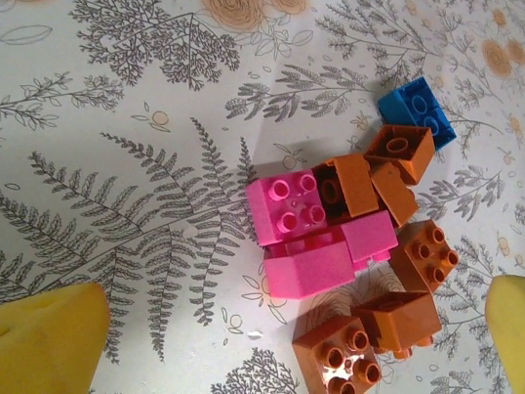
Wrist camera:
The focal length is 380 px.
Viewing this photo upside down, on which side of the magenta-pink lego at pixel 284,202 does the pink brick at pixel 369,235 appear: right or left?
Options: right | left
left
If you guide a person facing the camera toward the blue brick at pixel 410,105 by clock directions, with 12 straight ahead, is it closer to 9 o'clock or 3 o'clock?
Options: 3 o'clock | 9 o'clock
9 o'clock
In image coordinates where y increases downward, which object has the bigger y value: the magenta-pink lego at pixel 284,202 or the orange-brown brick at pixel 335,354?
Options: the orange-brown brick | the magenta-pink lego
the orange-brown brick
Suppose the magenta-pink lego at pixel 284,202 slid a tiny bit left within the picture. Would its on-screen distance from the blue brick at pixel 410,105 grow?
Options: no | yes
yes
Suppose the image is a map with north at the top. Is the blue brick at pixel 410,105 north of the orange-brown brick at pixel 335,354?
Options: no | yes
yes
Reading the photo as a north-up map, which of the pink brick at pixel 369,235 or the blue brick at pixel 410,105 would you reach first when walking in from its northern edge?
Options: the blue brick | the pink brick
the blue brick
